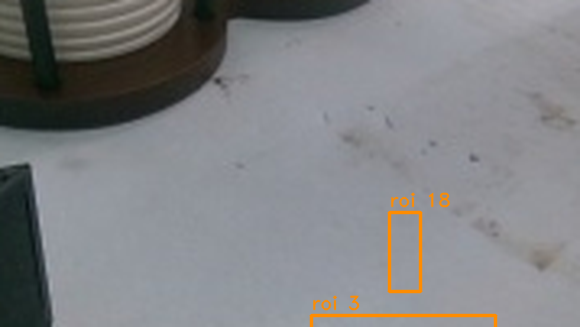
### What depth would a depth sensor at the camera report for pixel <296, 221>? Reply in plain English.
The camera is 194 mm from pixel <296, 221>.

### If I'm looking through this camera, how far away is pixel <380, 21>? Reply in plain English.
I'd say 288 mm.

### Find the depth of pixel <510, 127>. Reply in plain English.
Its depth is about 238 mm.

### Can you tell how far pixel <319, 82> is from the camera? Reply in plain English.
249 mm, roughly.

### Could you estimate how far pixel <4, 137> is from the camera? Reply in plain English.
About 210 mm from the camera.

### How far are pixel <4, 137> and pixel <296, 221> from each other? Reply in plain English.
Just about 91 mm.

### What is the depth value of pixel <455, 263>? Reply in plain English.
187 mm, roughly.

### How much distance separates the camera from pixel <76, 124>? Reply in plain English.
Looks like 214 mm.

